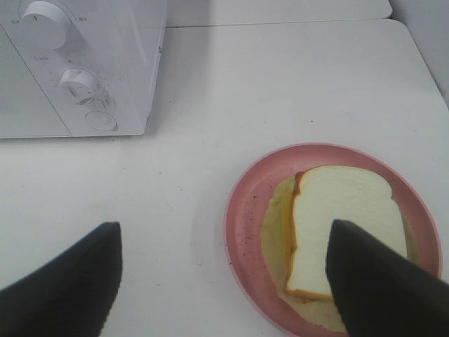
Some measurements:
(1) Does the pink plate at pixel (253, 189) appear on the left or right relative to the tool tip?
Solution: Right
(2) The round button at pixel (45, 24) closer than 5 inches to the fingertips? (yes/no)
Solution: No
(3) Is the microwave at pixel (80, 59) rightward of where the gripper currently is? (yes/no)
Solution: No
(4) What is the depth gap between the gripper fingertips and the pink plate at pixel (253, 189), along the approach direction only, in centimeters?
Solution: 25.1 centimeters
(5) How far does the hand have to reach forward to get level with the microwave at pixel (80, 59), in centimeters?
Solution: 25.9 centimeters
